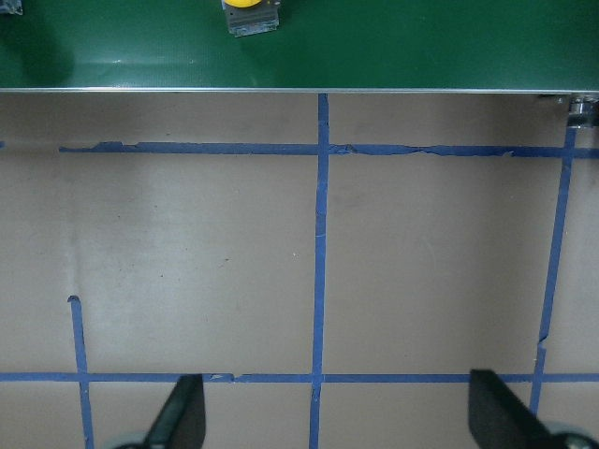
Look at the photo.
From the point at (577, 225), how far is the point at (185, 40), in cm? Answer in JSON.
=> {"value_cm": 40.3}
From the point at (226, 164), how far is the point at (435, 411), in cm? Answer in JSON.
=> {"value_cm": 34.3}
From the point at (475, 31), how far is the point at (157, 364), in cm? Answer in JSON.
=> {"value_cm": 42.7}
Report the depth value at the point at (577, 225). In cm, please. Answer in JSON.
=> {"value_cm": 43.2}
